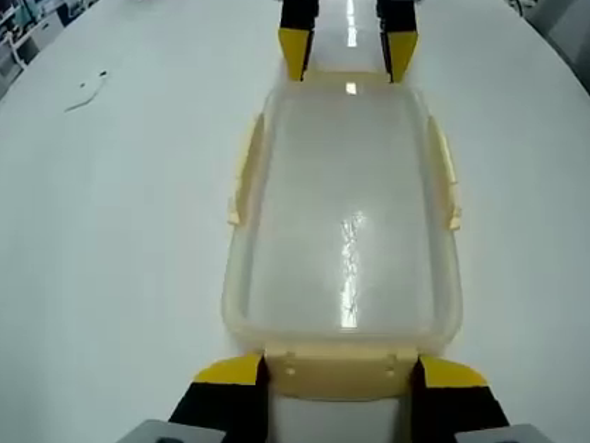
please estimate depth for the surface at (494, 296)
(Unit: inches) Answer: 4.9 in
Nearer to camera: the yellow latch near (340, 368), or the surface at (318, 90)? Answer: The yellow latch near (340, 368)
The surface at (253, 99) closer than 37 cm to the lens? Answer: Yes
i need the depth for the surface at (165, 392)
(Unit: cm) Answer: 12.8 cm
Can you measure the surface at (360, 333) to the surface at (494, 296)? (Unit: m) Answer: 0.073 m
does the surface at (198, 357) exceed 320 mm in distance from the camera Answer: No
